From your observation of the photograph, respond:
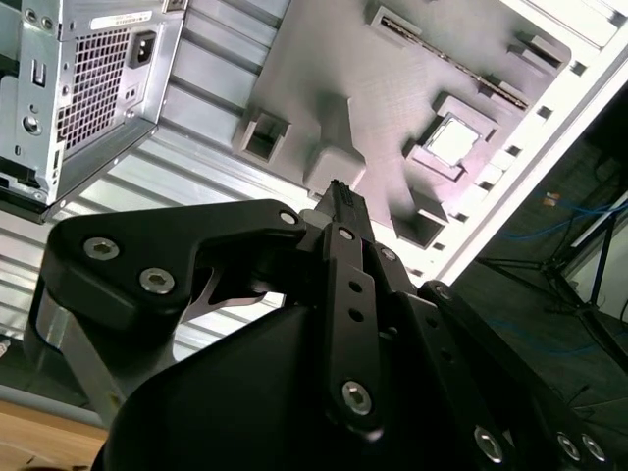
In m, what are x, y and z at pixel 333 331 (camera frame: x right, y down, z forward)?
(0.004, 0.020, 0.079)

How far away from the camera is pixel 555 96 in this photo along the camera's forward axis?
33.1 centimetres

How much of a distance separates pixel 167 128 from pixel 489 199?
0.32 metres

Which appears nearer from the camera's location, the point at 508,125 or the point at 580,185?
the point at 508,125

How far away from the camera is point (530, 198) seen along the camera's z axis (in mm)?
1311

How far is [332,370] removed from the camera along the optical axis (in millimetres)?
69

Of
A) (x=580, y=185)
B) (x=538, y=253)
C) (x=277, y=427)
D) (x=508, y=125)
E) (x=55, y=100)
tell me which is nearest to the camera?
(x=277, y=427)

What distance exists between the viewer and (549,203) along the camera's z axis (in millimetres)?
1316

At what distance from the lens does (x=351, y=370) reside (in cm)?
7.2

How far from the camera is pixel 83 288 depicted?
7.1 centimetres

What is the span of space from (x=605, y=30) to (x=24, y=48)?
0.39 metres

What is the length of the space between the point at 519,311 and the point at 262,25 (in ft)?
5.25

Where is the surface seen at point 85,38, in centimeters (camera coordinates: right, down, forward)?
(-12.4, -10.5, 20.9)

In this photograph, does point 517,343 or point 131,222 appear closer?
point 131,222

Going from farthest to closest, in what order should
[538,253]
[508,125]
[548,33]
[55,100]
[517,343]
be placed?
1. [517,343]
2. [538,253]
3. [508,125]
4. [548,33]
5. [55,100]

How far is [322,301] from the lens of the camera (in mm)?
92

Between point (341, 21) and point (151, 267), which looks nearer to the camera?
point (151, 267)

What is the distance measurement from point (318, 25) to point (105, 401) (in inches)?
12.08

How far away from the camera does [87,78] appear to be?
0.23m

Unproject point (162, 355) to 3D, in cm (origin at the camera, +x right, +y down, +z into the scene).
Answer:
(-3.0, 2.5, 7.7)

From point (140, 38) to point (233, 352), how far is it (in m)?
0.28

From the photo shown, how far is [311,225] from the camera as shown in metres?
0.14
